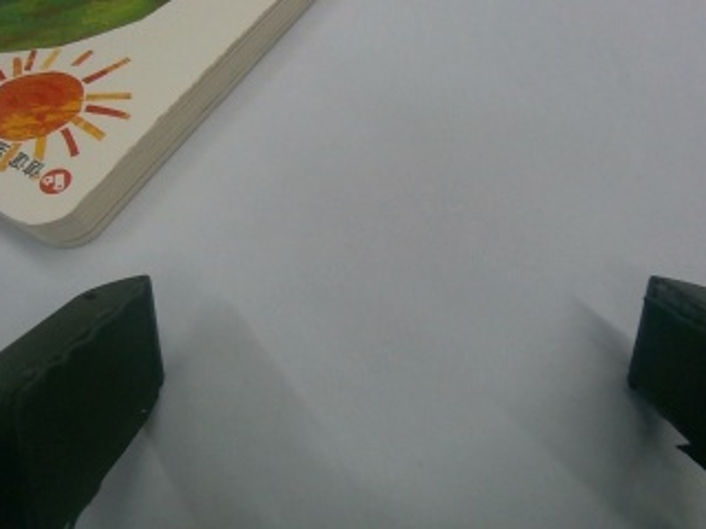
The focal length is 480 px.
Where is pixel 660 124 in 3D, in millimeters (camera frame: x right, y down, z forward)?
(81, -37, 125)

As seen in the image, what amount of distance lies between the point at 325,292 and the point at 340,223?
0.057 feet

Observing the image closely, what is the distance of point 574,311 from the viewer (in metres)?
0.102

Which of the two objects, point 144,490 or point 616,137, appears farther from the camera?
point 616,137

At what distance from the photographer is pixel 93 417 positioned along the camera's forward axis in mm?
64

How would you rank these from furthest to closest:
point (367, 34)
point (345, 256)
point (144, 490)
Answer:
1. point (367, 34)
2. point (345, 256)
3. point (144, 490)

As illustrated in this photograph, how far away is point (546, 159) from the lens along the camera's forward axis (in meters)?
0.120

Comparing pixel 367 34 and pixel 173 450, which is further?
pixel 367 34

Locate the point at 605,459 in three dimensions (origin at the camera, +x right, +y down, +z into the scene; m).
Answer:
(0.047, 0.036, 0.089)

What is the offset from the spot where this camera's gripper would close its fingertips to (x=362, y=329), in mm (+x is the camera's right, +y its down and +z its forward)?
(-7, 7, -12)

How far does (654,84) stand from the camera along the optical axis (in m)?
0.132

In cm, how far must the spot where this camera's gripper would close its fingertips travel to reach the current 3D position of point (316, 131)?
4.7

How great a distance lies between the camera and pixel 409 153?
121 millimetres

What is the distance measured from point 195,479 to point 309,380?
0.027 m

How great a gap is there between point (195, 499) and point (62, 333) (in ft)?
0.137

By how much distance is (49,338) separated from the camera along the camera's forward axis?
0.062 meters

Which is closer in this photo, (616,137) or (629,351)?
(629,351)

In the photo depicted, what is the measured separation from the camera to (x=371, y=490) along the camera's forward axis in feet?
0.284

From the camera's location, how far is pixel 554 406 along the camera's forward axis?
9.3cm

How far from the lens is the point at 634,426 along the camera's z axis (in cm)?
9.2

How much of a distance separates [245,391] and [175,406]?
0.046ft

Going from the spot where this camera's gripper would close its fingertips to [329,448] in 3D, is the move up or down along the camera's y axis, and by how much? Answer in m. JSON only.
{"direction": "down", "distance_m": 0.028}

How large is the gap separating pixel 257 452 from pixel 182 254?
0.047 metres

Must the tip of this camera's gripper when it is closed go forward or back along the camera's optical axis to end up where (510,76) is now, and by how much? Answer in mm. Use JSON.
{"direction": "forward", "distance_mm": 21}

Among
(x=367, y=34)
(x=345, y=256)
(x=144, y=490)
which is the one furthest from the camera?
(x=367, y=34)

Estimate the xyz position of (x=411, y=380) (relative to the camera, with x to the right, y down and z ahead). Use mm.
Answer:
(12, 23, 96)

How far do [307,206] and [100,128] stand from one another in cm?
5.1
